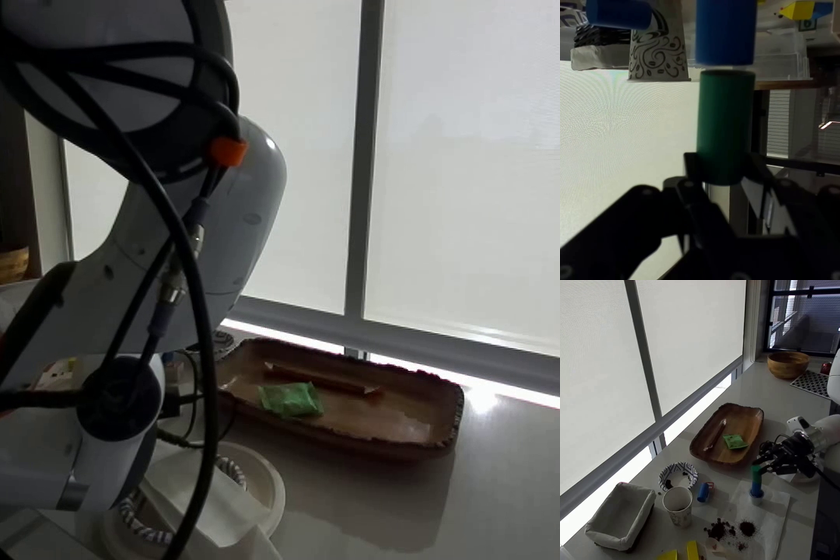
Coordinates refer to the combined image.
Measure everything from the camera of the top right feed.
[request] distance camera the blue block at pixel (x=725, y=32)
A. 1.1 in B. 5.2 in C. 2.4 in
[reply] B.
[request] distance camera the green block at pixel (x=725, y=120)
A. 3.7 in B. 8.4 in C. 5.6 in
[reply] C.
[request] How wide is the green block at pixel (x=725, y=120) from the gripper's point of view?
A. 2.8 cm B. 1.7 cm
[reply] A.
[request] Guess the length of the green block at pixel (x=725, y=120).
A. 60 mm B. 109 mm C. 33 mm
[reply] A.
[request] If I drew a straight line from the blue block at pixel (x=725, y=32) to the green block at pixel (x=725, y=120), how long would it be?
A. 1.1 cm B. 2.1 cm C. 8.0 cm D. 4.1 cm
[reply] D.
